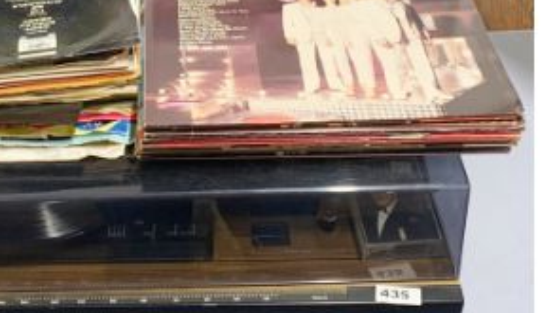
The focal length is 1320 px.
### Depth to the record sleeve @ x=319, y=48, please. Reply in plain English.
That's 1169 millimetres.

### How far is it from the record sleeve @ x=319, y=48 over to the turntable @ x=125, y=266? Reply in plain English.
It's about 257 millimetres.

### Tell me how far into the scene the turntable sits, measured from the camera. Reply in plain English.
I'd say 1151 millimetres.

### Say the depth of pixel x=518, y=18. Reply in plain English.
It's 1563 millimetres away.

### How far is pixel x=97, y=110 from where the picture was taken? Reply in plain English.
Pixel x=97, y=110 sits about 1157 millimetres away.

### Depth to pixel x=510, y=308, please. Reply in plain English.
I'd say 1226 millimetres.

